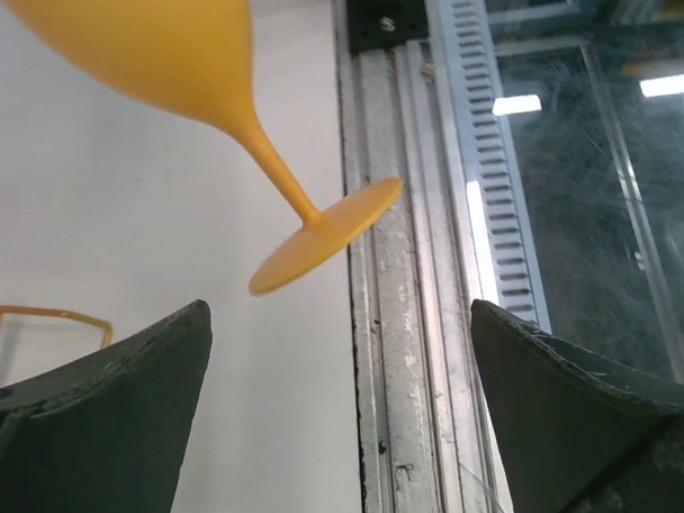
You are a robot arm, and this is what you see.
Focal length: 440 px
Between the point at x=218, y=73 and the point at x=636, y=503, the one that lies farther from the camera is the point at x=218, y=73.
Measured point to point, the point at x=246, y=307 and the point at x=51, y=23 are 22 centimeters apart.
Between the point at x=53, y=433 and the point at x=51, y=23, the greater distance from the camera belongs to the point at x=51, y=23.
